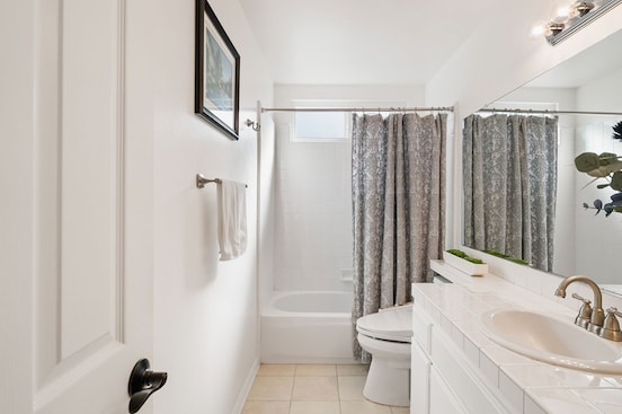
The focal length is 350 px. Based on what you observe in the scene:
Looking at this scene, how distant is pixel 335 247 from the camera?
353 centimetres

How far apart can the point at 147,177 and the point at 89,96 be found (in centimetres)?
21

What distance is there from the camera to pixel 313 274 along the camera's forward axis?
3.53 m

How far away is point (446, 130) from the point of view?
2.70 meters

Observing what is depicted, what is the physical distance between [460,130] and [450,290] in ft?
4.67

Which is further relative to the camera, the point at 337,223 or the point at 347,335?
the point at 337,223

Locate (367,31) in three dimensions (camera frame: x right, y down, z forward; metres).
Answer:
(0.39, -1.18, 2.34)

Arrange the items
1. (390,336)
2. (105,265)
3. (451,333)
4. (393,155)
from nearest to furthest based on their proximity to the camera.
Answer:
(105,265)
(451,333)
(390,336)
(393,155)

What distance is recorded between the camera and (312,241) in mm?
3537

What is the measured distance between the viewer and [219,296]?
1.73m

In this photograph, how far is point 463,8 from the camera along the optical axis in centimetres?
207

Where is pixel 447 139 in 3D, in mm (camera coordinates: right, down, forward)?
(1106, -542, 2763)

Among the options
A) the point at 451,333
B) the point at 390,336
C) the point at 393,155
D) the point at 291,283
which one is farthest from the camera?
the point at 291,283

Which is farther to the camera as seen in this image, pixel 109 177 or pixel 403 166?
pixel 403 166

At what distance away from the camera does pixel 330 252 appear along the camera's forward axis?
11.6ft

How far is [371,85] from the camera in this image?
344 cm

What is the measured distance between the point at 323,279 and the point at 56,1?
128 inches

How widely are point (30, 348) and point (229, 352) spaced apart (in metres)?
1.62

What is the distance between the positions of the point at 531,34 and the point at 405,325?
1778 millimetres

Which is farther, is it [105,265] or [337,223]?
[337,223]

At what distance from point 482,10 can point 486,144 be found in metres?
0.81

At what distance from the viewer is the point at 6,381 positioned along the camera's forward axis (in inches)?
15.2

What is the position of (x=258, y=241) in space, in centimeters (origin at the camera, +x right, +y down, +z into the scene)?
(-41, 28, 274)
